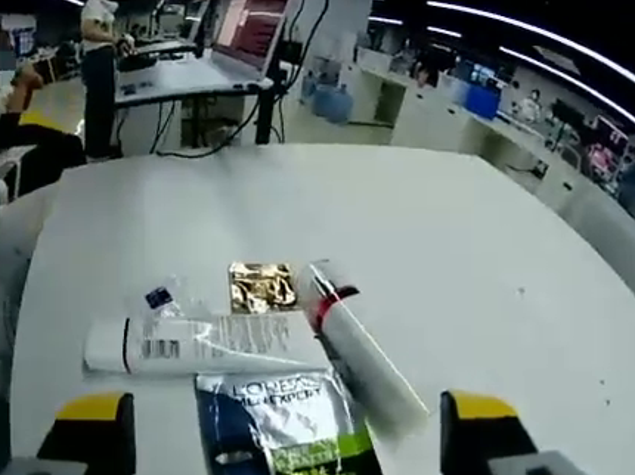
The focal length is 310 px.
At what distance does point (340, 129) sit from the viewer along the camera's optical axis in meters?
3.38

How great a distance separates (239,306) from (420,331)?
0.18 metres

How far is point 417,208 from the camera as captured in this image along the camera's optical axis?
0.50 metres

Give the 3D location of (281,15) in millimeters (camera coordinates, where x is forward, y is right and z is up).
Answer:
(414, -49, 368)

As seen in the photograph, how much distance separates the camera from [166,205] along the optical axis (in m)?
0.37

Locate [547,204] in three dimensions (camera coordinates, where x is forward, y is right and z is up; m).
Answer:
(1.672, 1.557, 0.249)

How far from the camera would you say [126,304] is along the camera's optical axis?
0.775 ft

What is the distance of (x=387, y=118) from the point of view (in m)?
3.77

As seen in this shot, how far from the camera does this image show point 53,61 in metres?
3.48

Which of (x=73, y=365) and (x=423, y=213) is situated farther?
(x=423, y=213)

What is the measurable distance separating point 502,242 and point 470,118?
2.19 m

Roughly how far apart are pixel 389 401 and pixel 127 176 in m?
0.46

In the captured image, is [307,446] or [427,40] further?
[427,40]

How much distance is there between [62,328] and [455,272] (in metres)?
0.44

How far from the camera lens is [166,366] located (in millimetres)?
185

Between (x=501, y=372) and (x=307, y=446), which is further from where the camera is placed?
(x=501, y=372)

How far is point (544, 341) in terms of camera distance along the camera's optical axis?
1.007 ft

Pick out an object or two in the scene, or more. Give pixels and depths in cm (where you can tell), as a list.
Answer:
- screen (262, 15): 46.3 cm
- white tube (203, 342): 20.1 cm
- red band (331, 303)
- white table (513, 288): 38.1 cm
- small clear sachet (161, 297)
- dark sachet (291, 472): 15.7 cm
